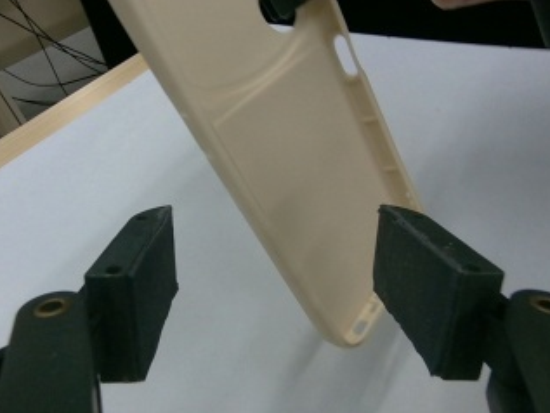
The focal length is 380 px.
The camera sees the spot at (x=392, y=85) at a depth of 38.1 cm.
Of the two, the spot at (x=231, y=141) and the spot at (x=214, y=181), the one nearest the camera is the spot at (x=231, y=141).
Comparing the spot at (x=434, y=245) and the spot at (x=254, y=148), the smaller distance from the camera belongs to the spot at (x=434, y=245).
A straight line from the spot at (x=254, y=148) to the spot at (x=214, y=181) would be 16.7 cm long.
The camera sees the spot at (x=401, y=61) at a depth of 41.0 cm.
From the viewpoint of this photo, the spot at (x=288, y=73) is 16.2 cm away.
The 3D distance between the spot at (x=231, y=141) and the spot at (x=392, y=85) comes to 29.0 cm.
